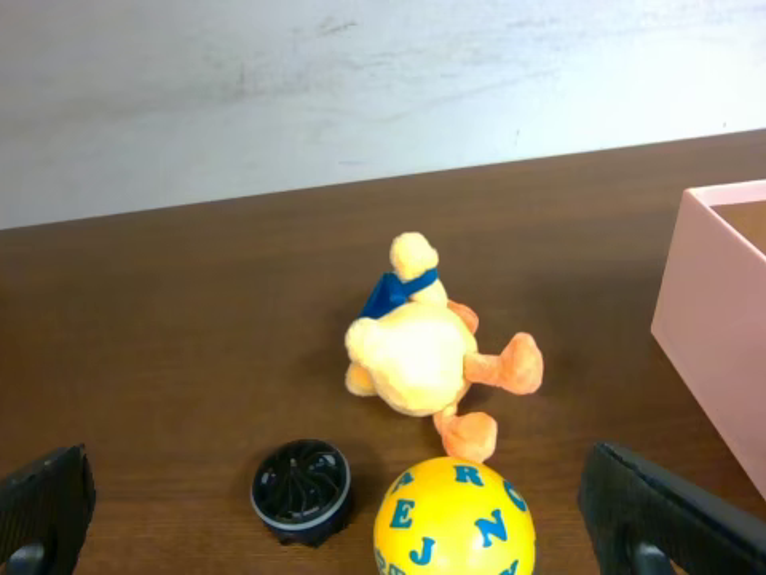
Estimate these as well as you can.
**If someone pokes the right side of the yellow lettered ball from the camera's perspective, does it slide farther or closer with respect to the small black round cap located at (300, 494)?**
Closer.

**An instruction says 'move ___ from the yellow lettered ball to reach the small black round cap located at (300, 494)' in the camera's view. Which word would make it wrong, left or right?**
Right.

